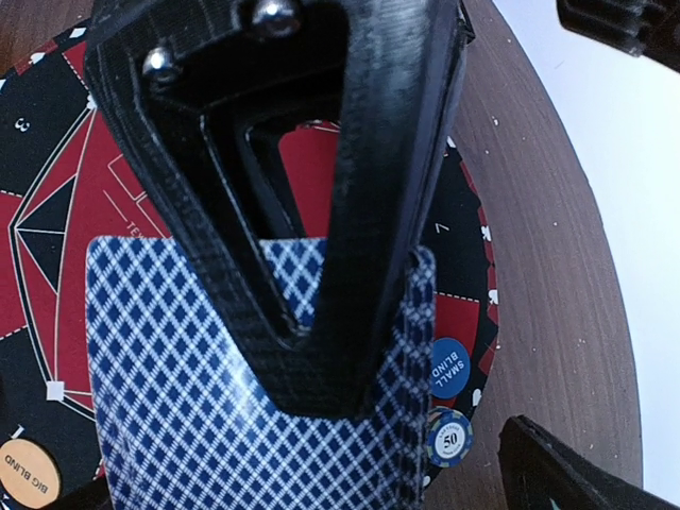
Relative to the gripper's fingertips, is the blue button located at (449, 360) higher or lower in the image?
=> higher
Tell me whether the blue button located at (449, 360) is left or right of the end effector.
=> right
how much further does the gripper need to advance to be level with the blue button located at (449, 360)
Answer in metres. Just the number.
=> 0.149
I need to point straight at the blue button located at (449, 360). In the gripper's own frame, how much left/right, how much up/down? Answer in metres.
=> right by 0.081, down by 0.097
